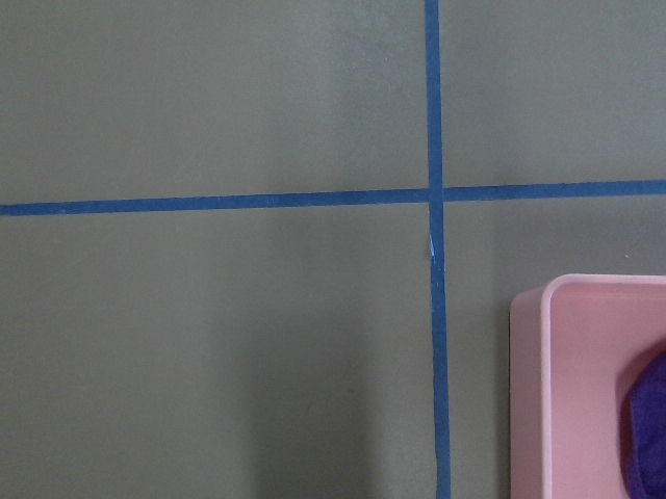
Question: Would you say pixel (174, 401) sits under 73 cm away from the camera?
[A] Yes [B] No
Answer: A

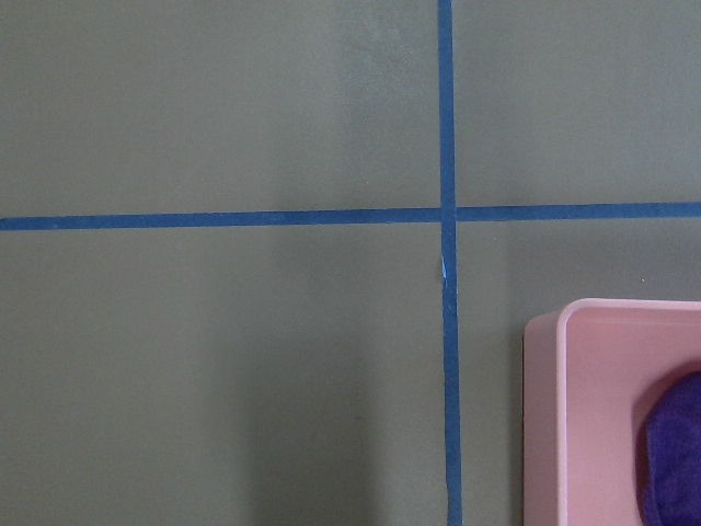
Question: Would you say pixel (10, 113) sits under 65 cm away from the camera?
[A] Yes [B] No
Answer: A

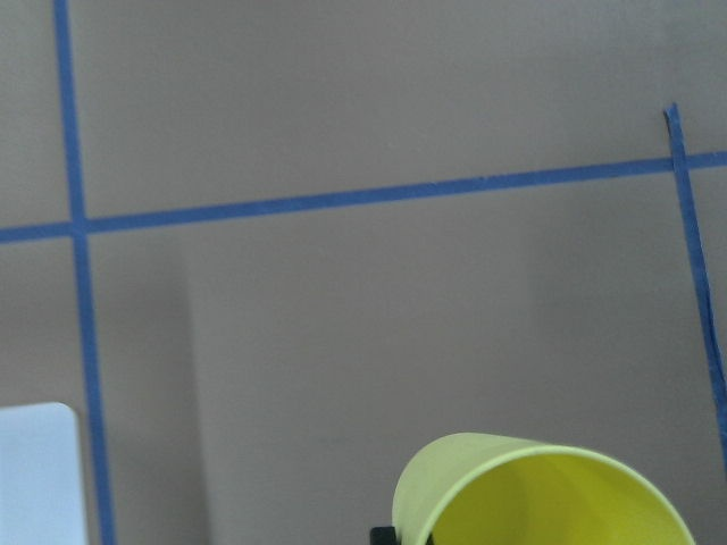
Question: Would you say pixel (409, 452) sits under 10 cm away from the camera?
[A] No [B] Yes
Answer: A

